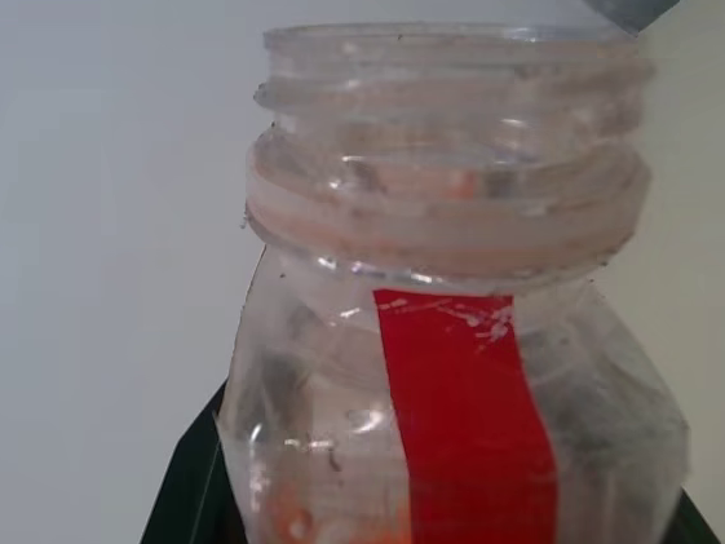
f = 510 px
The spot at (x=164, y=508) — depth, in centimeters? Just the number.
6.3
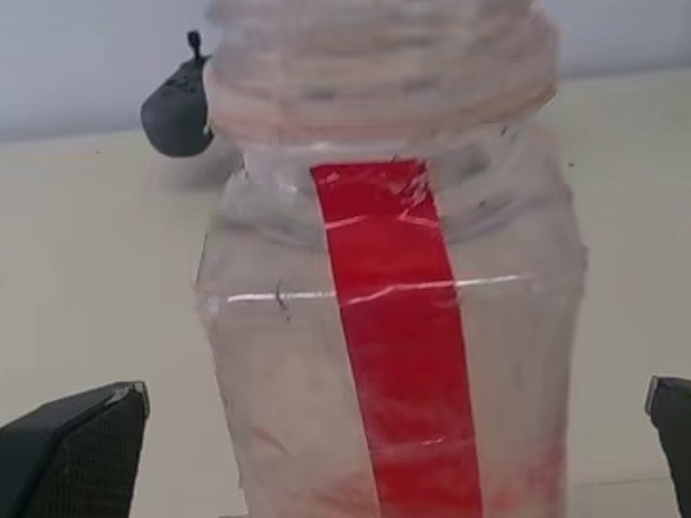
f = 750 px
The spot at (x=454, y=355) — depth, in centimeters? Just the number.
8.3
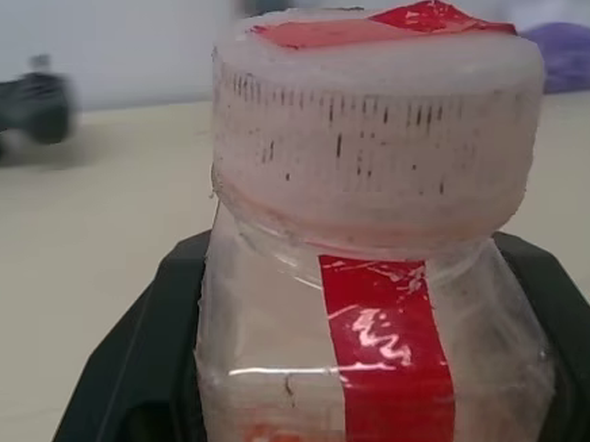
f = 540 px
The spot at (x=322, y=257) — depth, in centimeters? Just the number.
6.4
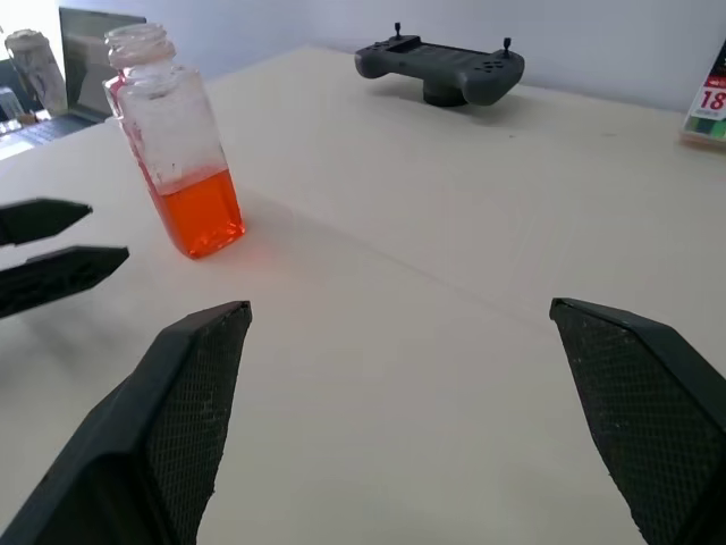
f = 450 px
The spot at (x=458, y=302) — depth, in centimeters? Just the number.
29.1
